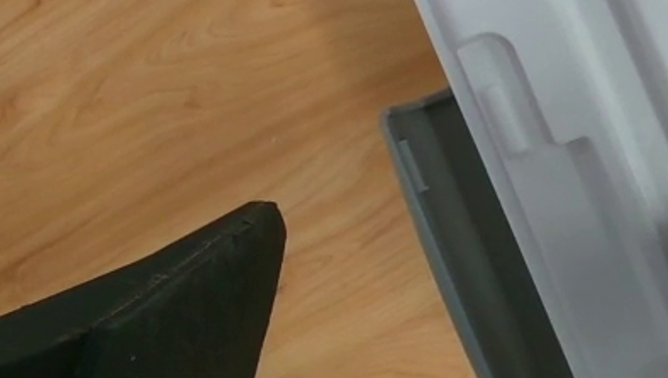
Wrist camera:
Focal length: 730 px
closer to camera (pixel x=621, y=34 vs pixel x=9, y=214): pixel x=621, y=34
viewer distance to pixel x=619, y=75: 13.6 centimetres
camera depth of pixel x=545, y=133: 14.2 centimetres
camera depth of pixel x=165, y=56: 34.0 centimetres
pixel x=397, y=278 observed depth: 31.4 centimetres
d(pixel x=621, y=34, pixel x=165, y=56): 24.3 centimetres
